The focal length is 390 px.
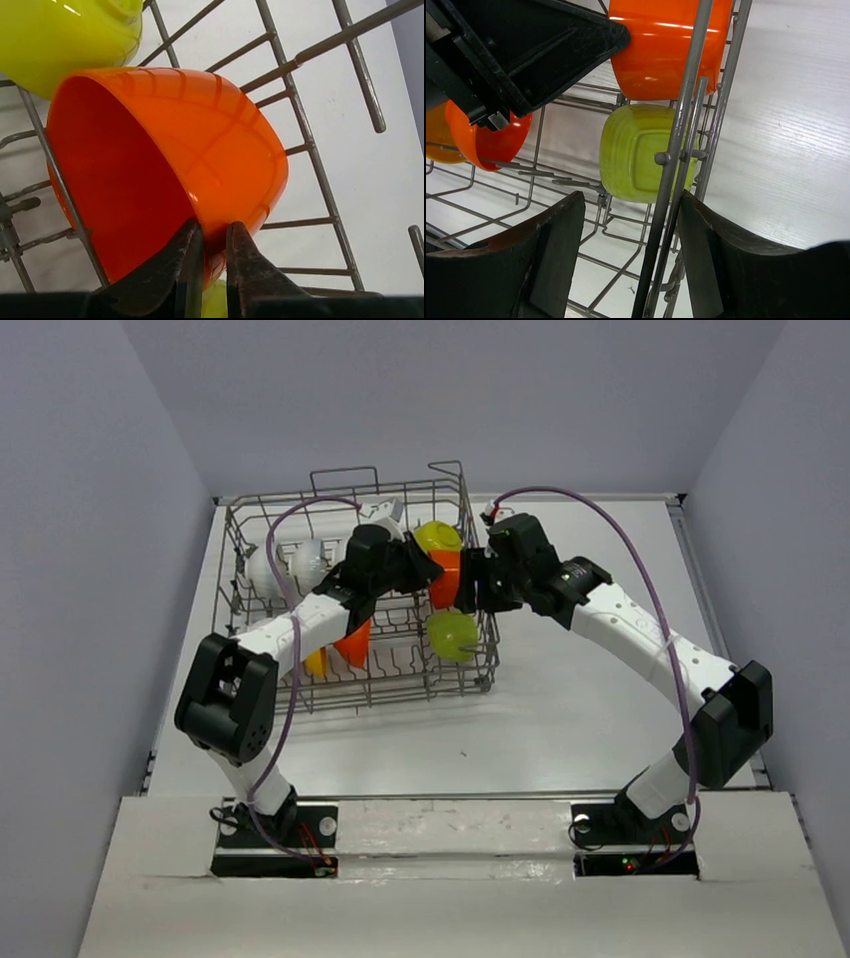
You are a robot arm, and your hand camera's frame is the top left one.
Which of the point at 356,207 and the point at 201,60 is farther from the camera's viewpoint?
the point at 356,207

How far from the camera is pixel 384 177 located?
53.7 centimetres

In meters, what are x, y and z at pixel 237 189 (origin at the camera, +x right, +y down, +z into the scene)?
(0.010, 0.012, 0.152)

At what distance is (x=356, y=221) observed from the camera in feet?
1.574

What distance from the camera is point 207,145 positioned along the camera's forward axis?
0.497ft

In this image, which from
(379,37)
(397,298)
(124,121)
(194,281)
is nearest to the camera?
(397,298)

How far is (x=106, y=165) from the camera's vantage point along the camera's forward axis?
22.4 cm

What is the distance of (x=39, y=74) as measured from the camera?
0.193 m

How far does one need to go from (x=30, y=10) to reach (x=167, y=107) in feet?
0.262

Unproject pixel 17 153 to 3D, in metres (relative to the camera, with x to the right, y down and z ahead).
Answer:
(-0.127, -0.003, 0.260)

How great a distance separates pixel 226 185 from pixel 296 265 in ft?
0.901

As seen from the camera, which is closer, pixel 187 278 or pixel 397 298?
pixel 397 298

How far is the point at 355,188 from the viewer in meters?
0.488

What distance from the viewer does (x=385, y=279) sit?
497 mm

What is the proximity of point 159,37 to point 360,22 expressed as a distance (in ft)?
0.736

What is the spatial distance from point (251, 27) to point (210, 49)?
6.8 centimetres

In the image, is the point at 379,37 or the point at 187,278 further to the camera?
the point at 379,37

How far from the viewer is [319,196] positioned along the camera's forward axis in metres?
0.441

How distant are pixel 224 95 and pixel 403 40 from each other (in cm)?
61.9

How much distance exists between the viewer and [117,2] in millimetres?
207

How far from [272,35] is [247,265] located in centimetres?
13.1

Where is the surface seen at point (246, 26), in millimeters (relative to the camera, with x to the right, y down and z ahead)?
(36, -138, 413)

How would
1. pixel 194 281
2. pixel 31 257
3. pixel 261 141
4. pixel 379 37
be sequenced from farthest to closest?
pixel 379 37 > pixel 31 257 > pixel 261 141 > pixel 194 281
